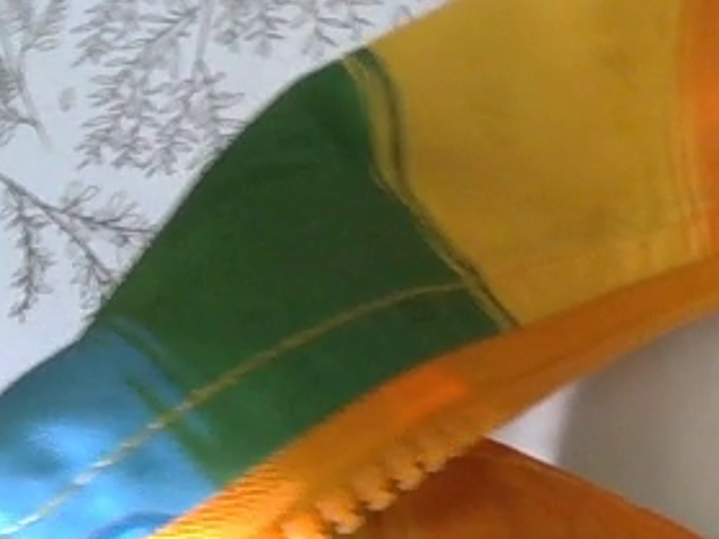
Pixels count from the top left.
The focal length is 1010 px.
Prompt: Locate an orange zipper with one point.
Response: 395,488

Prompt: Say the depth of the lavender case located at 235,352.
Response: no lavender case in view

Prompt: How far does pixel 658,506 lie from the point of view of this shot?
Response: 7.0 inches

